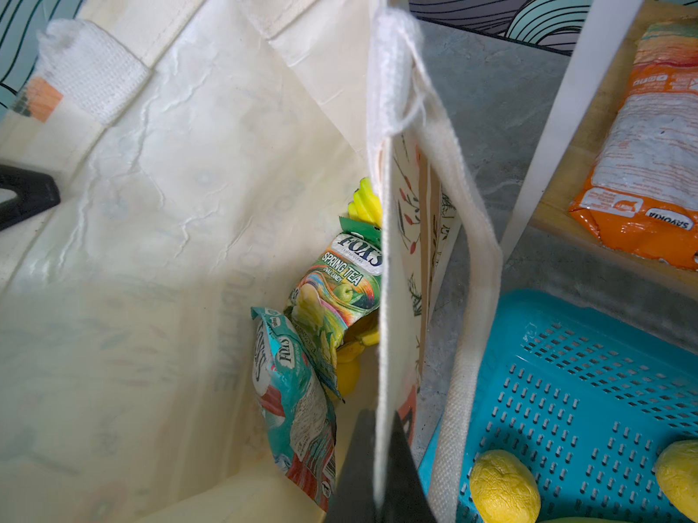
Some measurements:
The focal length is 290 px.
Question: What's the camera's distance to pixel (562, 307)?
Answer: About 0.215 metres

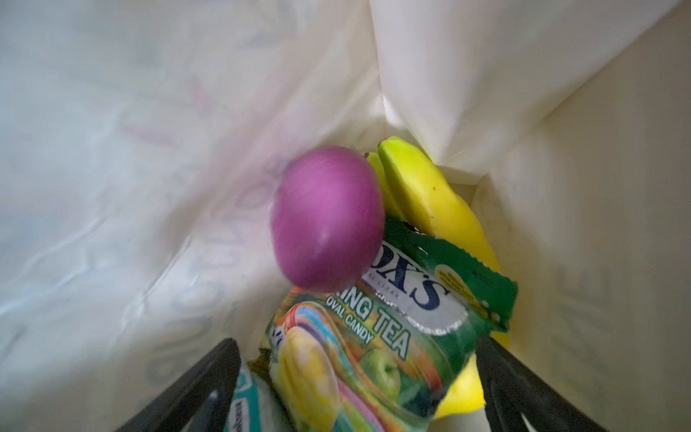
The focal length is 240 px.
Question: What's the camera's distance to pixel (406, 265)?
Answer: About 0.140 metres

